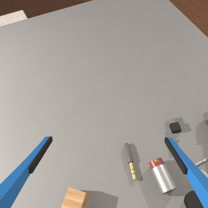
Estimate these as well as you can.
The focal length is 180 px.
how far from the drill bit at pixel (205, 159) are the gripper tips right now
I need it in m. ~0.254m
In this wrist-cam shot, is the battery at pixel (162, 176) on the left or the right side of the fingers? right
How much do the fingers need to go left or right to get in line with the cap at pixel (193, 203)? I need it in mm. right by 127mm
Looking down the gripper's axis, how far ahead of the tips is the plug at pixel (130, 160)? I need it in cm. ~15.8cm
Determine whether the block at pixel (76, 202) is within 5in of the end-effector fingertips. no
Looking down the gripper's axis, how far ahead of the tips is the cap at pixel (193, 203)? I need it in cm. ~8.9cm
